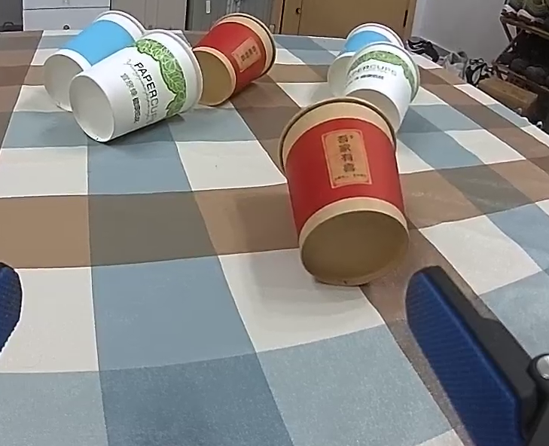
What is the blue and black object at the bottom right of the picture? A gripper finger
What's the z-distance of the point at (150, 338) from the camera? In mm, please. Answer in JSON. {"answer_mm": 211}
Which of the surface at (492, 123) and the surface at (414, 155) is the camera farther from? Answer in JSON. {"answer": "surface at (492, 123)"}
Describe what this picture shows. Several paper cups in red, blue and white with green lie on their sides or tilted on a checked tablecloth, with blue gripper fingers at the edges and a room in the background.
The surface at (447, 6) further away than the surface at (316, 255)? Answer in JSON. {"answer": true}
